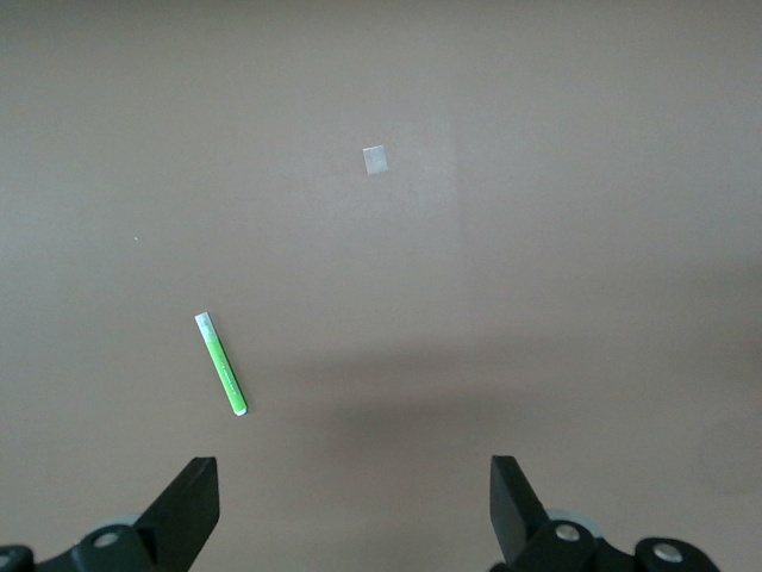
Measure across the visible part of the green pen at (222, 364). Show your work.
Physical size ≈ 13.1 cm
Endpoints: (201, 315), (243, 413)
Size in the image = sqrt((243 - 201)^2 + (413 - 315)^2) = 107 px
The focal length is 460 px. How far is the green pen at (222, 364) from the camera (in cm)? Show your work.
Depth = focal length * physical size / size in the image = 460 * 13.1 / 107 = 56.3 cm
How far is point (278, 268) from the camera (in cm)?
55.0
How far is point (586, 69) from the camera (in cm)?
51.1
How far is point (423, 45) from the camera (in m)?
0.518
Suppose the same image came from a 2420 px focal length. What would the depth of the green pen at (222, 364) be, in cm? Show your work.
Depth = focal length * physical size / size in the image = 2420 * 13.1 / 107 = 296.3 cm
